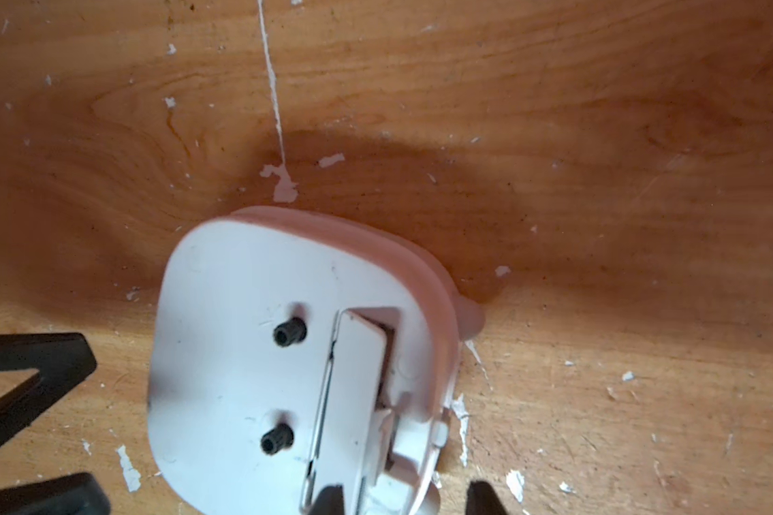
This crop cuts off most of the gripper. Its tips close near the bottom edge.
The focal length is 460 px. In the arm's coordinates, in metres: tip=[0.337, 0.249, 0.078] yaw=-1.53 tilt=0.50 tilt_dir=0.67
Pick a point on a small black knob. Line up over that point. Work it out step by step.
Small black knob: at (292, 331)
Going straight down, the gripper lands at: (467, 396)
Offset right in the image ≈ -0.039 m
Offset up in the image ≈ 0.029 m
Image right, in the arm's axes = (cos(yaw), sin(yaw)) = (cos(-1.53), sin(-1.53)) = (0.041, -0.999)
Image up, in the arm's axes = (-sin(yaw), cos(yaw)) = (0.999, 0.041)
Move = offset right * image right + offset up * image up = -0.039 * (0.041, -0.999) + 0.029 * (0.999, 0.041) = (0.027, 0.040) m
New position = tip + move = (0.337, 0.249) + (0.027, 0.040) = (0.364, 0.289) m
Length of the move = sqrt(0.027^2 + 0.040^2) = 0.048 m
Already lined up (within 0.02 m)? 0.048 >= 0.02, so no
